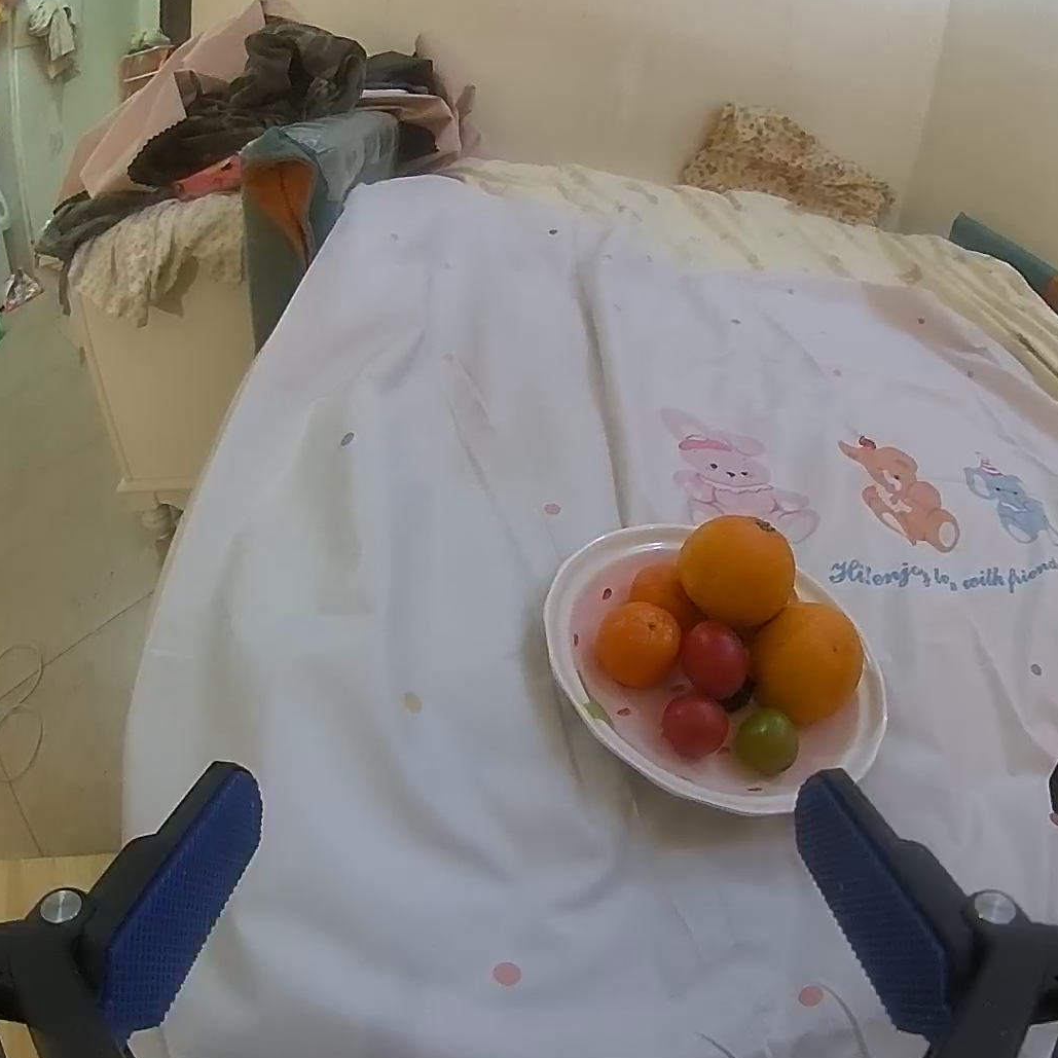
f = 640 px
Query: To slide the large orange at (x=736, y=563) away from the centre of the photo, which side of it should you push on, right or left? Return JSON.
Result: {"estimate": "left"}
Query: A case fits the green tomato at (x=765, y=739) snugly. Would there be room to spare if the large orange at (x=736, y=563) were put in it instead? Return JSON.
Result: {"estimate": "no"}
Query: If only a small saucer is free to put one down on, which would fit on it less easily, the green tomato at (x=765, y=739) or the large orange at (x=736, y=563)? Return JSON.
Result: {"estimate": "the large orange"}
